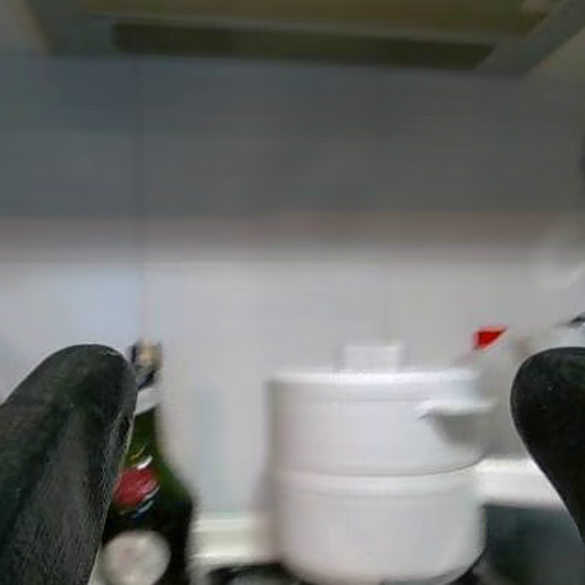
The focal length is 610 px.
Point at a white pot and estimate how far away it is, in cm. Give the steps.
Position in the image: (352, 532)
Edge pixels: (278, 531), (483, 530)
Size in the image = sqrt((483 - 278)**2 + (531 - 530)**2) = 205 px
True size ~ 16.5 cm
Depth = focal length * true size / size in the image = 610 * 16.5 / 205 = 49.1 cm
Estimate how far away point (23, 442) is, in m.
0.066
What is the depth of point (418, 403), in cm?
45.9
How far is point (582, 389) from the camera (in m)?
0.083
